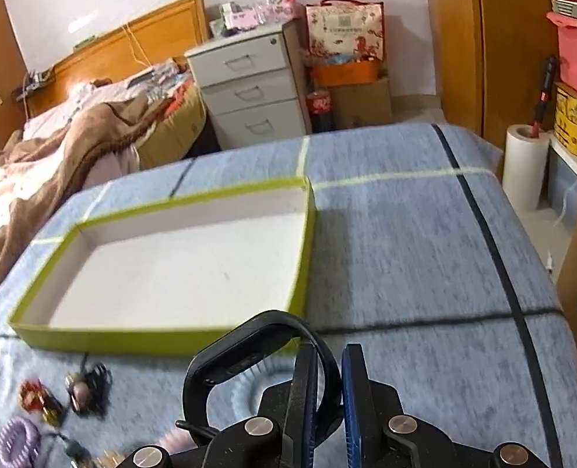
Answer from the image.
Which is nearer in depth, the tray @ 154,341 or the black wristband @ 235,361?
black wristband
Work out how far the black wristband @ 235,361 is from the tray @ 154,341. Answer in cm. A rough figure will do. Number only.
11
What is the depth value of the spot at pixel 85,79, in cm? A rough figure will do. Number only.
175
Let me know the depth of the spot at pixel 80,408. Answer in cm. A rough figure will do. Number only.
20
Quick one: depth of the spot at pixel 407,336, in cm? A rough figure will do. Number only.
19
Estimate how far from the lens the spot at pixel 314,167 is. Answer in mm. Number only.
367
